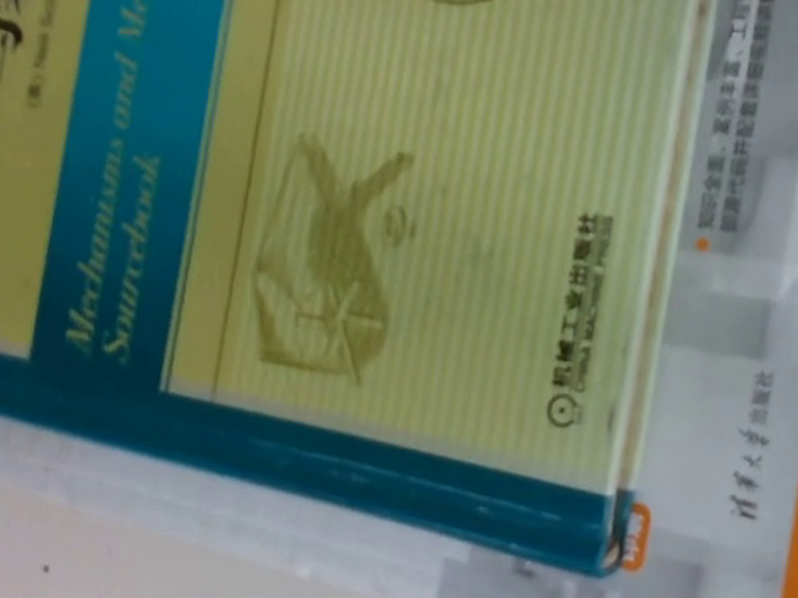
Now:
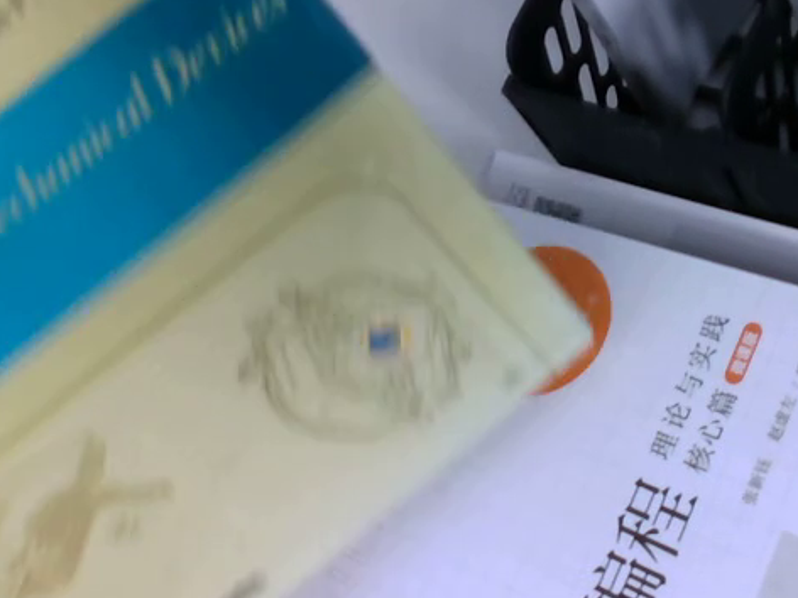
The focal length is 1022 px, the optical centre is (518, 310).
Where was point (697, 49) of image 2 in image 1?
out of view
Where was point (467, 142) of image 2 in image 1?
out of view
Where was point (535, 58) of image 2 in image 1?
out of view
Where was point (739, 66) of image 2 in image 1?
out of view
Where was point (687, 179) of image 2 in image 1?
out of view
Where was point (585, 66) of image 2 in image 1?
out of view
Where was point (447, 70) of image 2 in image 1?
out of view
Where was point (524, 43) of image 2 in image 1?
out of view
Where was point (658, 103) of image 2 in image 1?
out of view
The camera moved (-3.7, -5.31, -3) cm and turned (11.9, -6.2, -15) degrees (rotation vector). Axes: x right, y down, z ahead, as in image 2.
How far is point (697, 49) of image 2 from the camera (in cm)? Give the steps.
In image 1: out of view, so can't triangulate
Estimated depth ~ 40.1 cm
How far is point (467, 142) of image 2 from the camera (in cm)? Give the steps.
In image 1: out of view, so can't triangulate
Estimated depth ~ 46.3 cm
